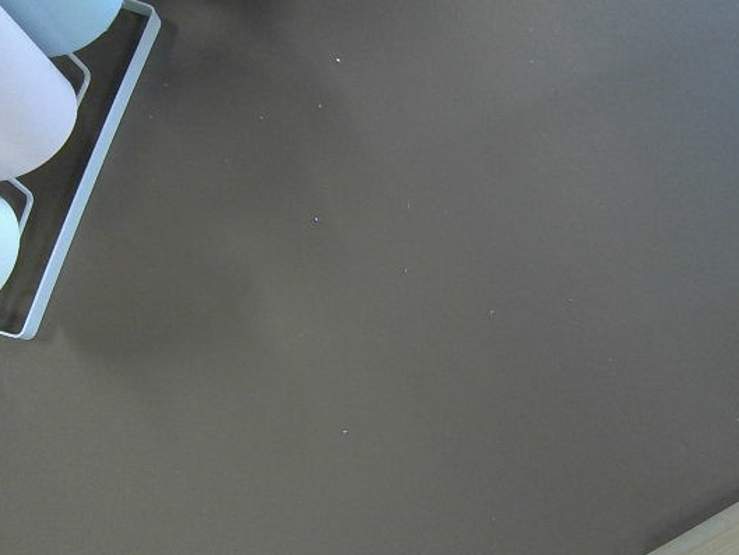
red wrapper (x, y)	not visible
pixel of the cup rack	(x=95, y=164)
